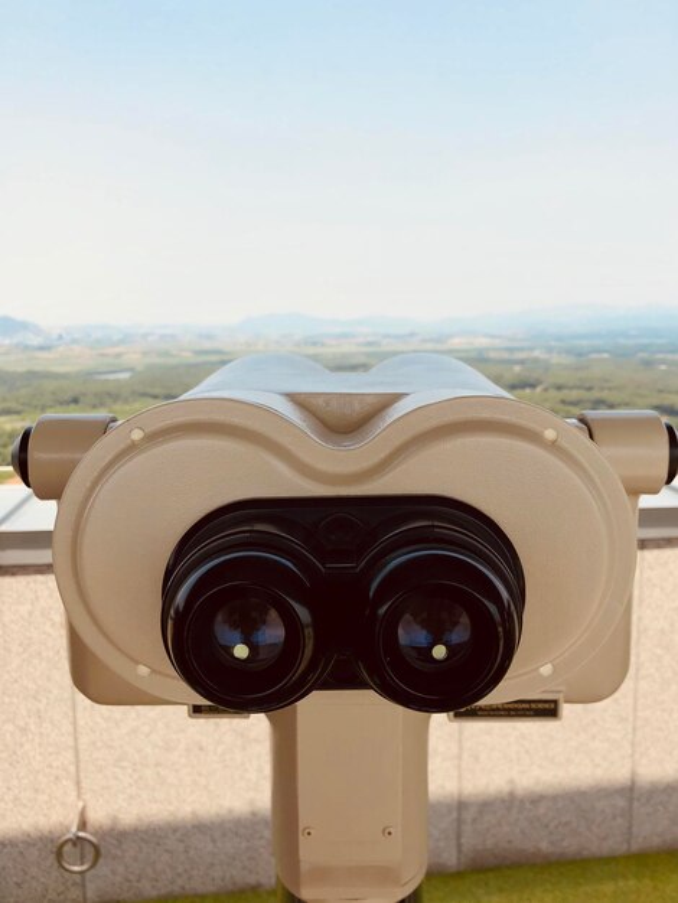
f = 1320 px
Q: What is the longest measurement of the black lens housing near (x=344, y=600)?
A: about 12.3 cm
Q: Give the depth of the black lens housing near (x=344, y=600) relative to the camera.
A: about 46.5 cm
